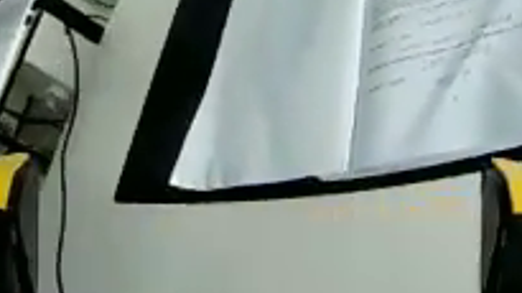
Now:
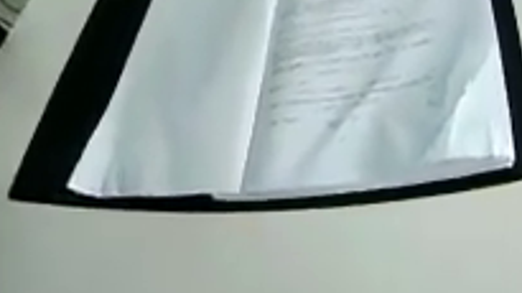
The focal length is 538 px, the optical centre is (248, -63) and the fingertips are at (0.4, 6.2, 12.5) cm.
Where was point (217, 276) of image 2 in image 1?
[330, 266]
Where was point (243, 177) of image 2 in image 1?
[351, 152]
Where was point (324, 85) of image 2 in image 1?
[430, 36]
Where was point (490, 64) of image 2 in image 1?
out of view
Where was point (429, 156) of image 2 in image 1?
out of view
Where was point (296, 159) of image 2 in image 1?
[407, 125]
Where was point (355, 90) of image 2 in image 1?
[464, 38]
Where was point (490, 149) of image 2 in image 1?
out of view
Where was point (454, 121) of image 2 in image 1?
out of view
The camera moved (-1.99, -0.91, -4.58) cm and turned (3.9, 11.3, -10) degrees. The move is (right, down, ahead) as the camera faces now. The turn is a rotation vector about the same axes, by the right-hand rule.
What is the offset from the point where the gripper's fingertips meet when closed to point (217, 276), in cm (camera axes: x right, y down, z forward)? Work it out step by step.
Match in image 1: (330, 266)
Lens distortion: too large to triangulate
Estimated depth ≈ 31.0 cm
Right of the camera ≈ -2.1 cm
Down from the camera ≈ 22.8 cm
From the fingertips = (right, down, depth) - fingertips = (-2.1, 22.8, 31.0) - (0.4, 6.2, 12.5) = (-2.5, 16.6, 18.5) cm
If I closed now, would that point be between the fingertips? no
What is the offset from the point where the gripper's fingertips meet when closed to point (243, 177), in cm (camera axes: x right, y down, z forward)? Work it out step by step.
Match in image 1: (351, 152)
Lens distortion: too large to triangulate
Estimated depth ≈ 35.5 cm
Right of the camera ≈ -0.4 cm
Down from the camera ≈ 17.0 cm
From the fingertips = (right, down, depth) - fingertips = (-0.4, 17.0, 35.5) - (0.4, 6.2, 12.5) = (-0.8, 10.8, 23.0) cm
If I closed now, would that point be between the fingertips? no
